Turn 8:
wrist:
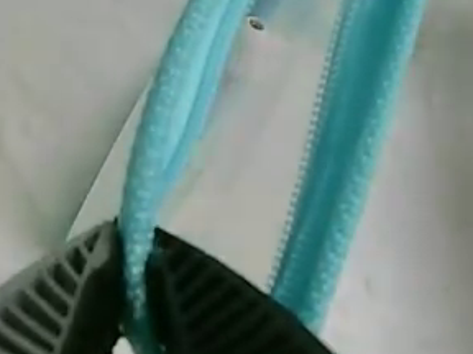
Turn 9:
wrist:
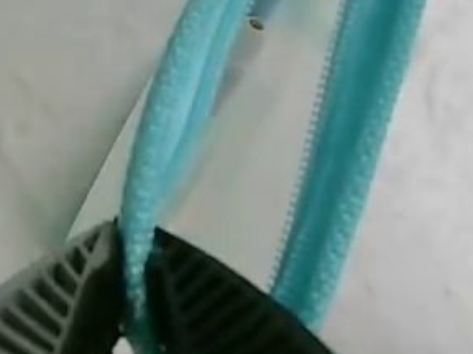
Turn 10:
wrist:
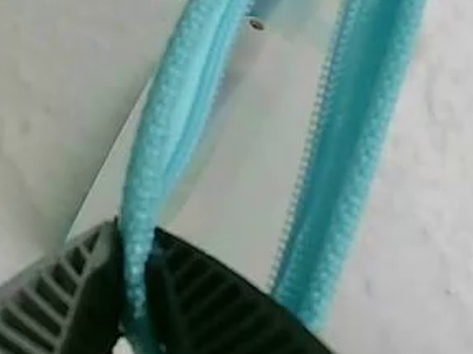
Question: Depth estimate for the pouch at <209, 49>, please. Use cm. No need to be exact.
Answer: The camera sees the pouch at <209, 49> at a depth of 13 centimeters.

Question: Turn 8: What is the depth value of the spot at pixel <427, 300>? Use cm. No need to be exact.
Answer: The distance between the lens and the spot at pixel <427, 300> is 31 centimeters.

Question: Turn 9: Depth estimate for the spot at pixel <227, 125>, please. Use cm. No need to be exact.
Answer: As far as I can tell, the spot at pixel <227, 125> is 31 centimeters from the camera.

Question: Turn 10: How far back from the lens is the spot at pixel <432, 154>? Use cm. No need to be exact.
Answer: Seen from the camera, the spot at pixel <432, 154> lies at a depth of 31 centimeters.

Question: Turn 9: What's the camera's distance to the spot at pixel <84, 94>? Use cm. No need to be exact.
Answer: As far as I can tell, the spot at pixel <84, 94> is 31 centimeters from the camera.

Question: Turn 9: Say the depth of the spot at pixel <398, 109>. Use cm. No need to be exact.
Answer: The spot at pixel <398, 109> has a depth from the camera of 32 centimeters.

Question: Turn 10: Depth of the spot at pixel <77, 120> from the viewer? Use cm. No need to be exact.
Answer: The camera sees the spot at pixel <77, 120> at a depth of 31 centimeters.

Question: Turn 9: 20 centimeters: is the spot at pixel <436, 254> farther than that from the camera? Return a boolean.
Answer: true

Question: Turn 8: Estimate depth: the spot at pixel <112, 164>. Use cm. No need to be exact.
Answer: Seen from the camera, the spot at pixel <112, 164> lies at a depth of 31 centimeters.

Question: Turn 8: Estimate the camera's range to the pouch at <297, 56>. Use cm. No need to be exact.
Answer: The pouch at <297, 56> is at a depth of 32 centimeters.

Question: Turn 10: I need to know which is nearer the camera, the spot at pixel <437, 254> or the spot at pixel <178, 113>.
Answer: Of the two, the spot at pixel <437, 254> and the spot at pixel <178, 113>, the one nearest the camera is the spot at pixel <178, 113>.

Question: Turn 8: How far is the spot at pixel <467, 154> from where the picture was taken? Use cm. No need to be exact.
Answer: The spot at pixel <467, 154> sits 31 centimeters from the camera.

